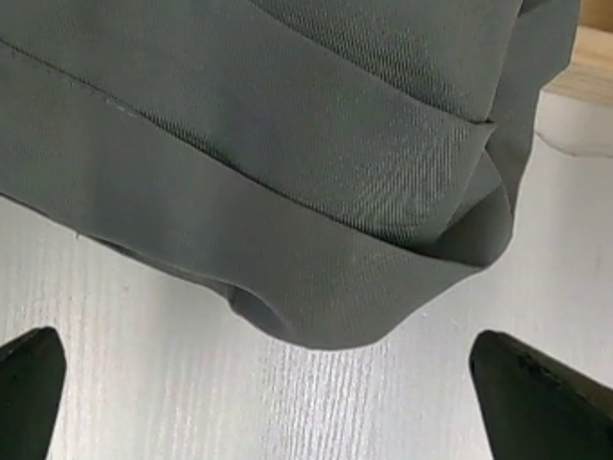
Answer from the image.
- For alignment with the grey pleated garment at pixel 192,31, would you move the gripper left or right?
- Left.
- Along the direction of approach, how far does the grey pleated garment at pixel 192,31 lie ahead of the tips (mm)? No need to be exact.
- Approximately 83 mm.
